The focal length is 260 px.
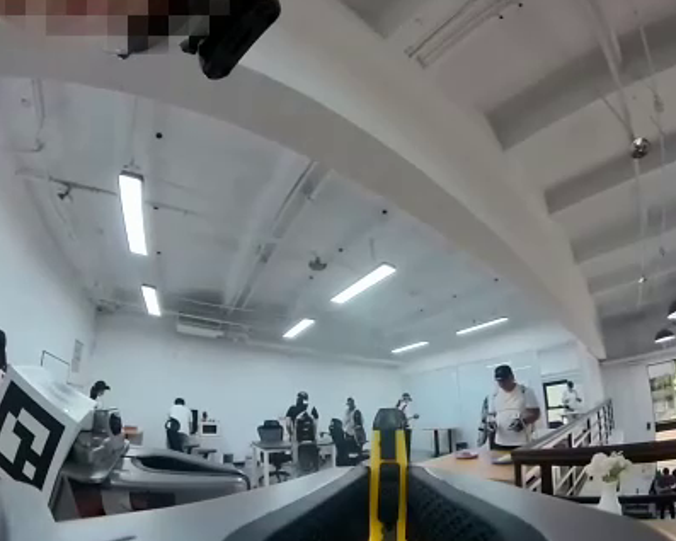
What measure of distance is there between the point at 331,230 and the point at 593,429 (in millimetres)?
4610

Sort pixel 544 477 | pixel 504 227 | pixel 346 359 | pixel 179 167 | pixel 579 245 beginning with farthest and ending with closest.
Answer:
pixel 346 359, pixel 579 245, pixel 179 167, pixel 504 227, pixel 544 477

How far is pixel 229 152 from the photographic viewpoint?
251.8cm

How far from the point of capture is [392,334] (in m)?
7.175

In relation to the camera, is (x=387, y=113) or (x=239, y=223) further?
(x=239, y=223)

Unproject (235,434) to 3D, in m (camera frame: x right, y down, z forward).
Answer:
(-2.354, 3.366, 4.745)

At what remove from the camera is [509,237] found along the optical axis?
1431mm

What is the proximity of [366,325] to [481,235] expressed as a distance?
5.994m

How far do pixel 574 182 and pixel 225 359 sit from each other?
6990 mm

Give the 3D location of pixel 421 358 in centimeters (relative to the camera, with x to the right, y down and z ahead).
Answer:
(230.2, 240.2, 659.2)

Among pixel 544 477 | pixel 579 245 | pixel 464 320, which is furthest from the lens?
pixel 464 320

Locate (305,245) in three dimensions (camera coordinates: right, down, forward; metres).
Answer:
(-0.488, -0.375, 4.013)

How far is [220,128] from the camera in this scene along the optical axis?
7.537ft

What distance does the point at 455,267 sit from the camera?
172.35 inches

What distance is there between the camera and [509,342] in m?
4.890

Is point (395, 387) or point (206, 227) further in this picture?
point (395, 387)

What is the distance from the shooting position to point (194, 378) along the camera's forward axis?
4.951 m

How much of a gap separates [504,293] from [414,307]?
7.008ft

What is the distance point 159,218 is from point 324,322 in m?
4.468

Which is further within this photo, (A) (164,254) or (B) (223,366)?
(B) (223,366)

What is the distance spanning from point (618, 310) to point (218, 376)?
9.766 meters

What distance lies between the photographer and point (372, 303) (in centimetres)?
580.4

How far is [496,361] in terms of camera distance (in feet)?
16.228
